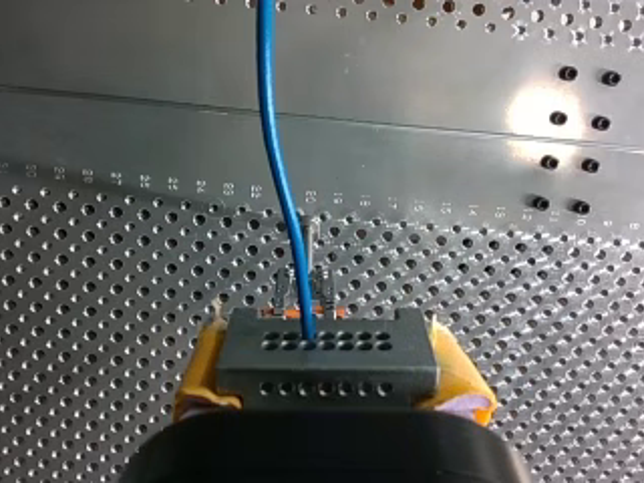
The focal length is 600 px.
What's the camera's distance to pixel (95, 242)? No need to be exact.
Somewhere near 18 in.

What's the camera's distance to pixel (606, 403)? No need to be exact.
Somewhere near 19 in.

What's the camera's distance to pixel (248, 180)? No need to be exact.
Somewhere near 17 in.

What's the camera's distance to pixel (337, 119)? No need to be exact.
Somewhere near 17 in.

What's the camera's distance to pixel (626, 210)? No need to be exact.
Somewhere near 18 in.

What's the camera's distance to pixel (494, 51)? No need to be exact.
Somewhere near 16 in.

